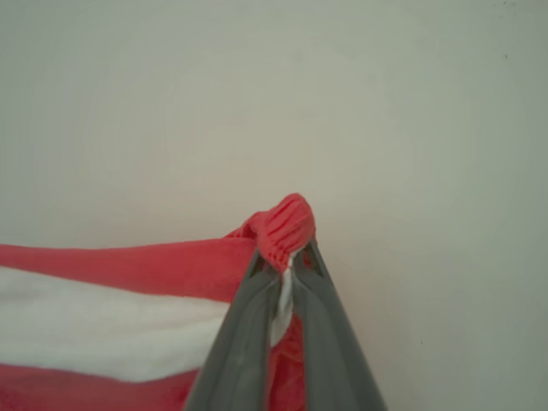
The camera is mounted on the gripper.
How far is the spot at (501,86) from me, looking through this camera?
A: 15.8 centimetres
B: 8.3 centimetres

A

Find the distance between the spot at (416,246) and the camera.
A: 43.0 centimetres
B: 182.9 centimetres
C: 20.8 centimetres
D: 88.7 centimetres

C

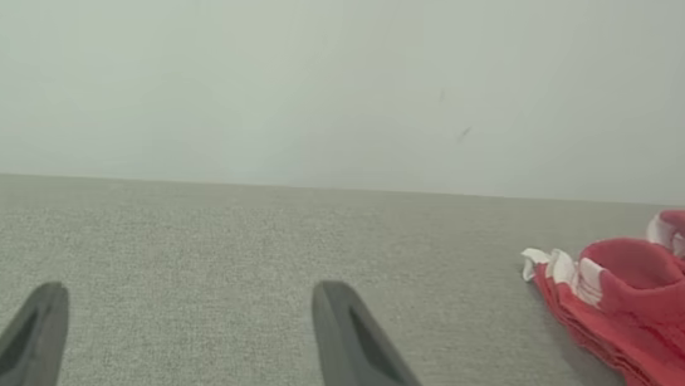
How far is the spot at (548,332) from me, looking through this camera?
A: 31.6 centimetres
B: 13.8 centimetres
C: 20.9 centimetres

A

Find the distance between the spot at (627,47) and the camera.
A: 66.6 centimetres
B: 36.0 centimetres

A

